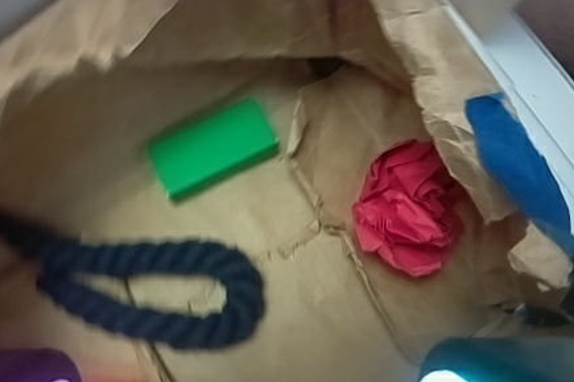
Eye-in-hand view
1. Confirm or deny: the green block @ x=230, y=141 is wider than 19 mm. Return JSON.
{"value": true}
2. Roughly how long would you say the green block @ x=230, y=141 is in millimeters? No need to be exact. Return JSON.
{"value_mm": 60}
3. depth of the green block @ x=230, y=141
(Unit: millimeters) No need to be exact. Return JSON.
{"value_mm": 219}
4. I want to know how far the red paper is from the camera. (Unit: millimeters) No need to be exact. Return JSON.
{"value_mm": 187}
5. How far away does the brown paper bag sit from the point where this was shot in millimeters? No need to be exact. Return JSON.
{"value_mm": 173}
